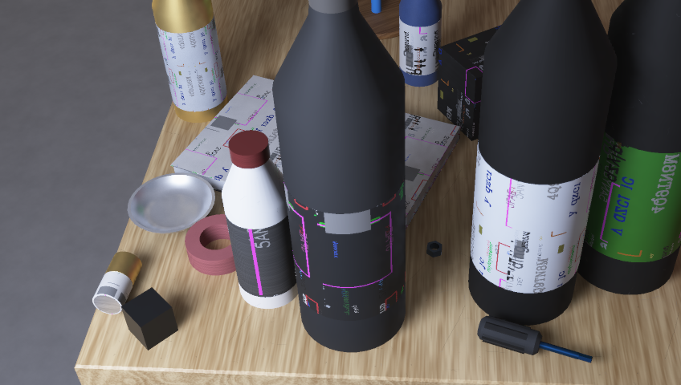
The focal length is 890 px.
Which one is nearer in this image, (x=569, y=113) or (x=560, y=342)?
(x=569, y=113)

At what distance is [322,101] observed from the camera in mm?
553

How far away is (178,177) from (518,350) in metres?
0.366

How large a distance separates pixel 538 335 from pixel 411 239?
15.9 cm

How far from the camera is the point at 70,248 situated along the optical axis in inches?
74.53

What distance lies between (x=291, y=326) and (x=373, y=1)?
481 millimetres

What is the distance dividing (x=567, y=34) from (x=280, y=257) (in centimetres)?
29.0

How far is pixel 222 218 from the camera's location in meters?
0.808

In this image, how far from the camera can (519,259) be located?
0.674 meters

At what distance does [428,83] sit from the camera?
0.971 meters

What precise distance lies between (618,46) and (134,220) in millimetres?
451

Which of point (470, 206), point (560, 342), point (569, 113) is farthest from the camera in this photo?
point (470, 206)

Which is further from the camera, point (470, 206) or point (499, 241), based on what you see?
point (470, 206)

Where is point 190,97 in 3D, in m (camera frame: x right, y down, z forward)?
(-0.156, -0.099, 0.923)

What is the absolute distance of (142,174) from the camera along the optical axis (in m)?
2.059

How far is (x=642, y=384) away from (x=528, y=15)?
304mm

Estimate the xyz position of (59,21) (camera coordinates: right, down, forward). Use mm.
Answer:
(-818, -498, 2582)

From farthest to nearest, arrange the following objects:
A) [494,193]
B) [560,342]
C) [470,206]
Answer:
[470,206] > [560,342] > [494,193]

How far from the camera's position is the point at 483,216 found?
67.6cm

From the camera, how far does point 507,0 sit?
1096 millimetres

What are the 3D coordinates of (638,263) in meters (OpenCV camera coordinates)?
(0.240, 0.057, 0.716)

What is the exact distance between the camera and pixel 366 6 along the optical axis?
1.088 m
